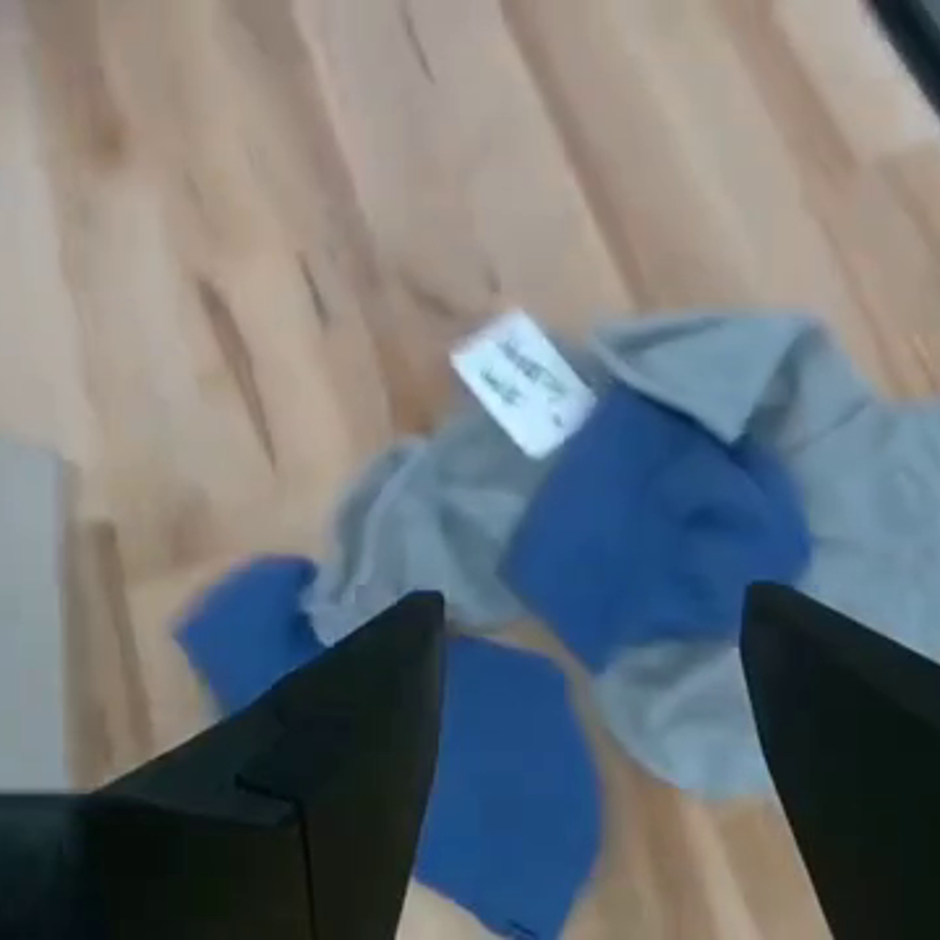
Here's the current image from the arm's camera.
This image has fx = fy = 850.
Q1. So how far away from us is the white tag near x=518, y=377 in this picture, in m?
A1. It's roughly 0.309 m from the lens.

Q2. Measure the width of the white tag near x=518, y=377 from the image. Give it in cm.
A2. roughly 3.3 cm

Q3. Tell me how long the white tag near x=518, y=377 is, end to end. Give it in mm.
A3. Around 52 mm long.

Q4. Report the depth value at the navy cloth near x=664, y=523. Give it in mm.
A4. Maybe 274 mm.

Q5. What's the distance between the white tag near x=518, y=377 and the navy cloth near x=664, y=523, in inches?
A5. They're about 3.1 in apart.

